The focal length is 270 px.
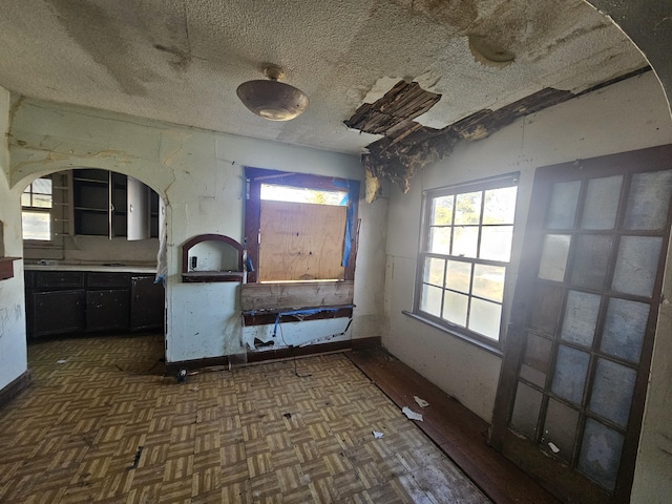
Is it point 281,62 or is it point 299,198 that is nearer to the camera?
point 281,62

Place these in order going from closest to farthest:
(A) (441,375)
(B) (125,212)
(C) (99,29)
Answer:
(C) (99,29)
(A) (441,375)
(B) (125,212)

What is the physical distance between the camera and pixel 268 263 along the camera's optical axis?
3.09 meters

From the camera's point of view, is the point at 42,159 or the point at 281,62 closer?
the point at 281,62

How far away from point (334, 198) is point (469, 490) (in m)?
2.80

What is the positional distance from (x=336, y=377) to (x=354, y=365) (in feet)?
1.10

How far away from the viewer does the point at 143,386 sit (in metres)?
2.46

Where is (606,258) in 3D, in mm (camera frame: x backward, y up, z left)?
(-1539, -38, -1523)

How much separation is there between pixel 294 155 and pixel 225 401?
2.50 meters

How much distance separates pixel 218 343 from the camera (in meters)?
2.90

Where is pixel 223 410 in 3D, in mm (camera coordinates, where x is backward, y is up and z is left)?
(-2227, -1288, 920)

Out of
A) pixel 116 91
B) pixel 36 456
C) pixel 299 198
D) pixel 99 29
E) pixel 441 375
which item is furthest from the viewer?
pixel 299 198

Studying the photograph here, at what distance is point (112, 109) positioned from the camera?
2.36 metres

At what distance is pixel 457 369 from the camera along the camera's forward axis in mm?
2449

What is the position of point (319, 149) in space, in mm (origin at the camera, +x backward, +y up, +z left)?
(-3139, 1176, 187)

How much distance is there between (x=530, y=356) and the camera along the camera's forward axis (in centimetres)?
183

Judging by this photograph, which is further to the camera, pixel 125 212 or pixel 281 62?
pixel 125 212

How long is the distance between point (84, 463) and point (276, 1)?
2720mm

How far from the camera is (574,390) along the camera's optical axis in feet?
5.29

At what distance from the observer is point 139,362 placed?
2.89m

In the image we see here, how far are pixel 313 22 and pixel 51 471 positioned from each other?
9.29ft

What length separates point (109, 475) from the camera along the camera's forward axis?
5.23 feet

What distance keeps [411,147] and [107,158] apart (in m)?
2.82
